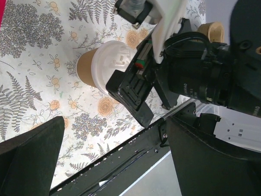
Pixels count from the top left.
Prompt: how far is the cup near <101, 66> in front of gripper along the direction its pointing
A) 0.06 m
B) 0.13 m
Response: B)

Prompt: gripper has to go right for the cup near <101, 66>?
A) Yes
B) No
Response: B)

